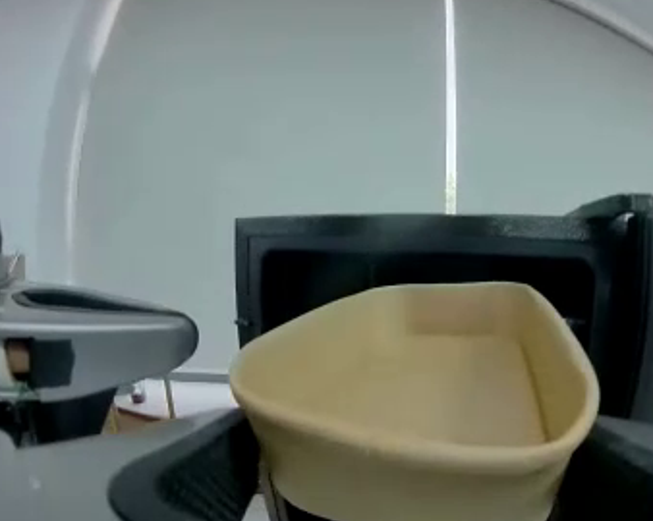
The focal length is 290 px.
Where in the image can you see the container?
(422, 404)

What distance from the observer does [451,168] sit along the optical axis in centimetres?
115.4

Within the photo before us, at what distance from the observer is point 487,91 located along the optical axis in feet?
3.665

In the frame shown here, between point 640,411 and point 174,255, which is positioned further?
point 174,255

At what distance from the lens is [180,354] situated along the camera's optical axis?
0.454 ft

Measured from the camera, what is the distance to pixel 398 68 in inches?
44.95

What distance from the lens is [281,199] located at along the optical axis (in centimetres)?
120.8

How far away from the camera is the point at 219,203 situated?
122.4cm

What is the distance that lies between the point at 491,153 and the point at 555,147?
38.6 cm

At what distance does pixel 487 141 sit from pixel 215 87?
123.2 centimetres

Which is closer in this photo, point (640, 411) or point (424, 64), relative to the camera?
point (640, 411)

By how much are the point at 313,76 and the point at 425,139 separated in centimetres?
55.7

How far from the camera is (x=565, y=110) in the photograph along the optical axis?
1.088 meters

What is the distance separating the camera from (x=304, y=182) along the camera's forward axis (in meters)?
1.199

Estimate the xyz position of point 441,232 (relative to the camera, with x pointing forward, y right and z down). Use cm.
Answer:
(22.7, 9.4, -2.4)

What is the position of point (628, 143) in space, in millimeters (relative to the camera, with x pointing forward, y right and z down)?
(1060, 1703, -739)

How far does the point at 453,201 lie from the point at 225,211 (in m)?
0.963
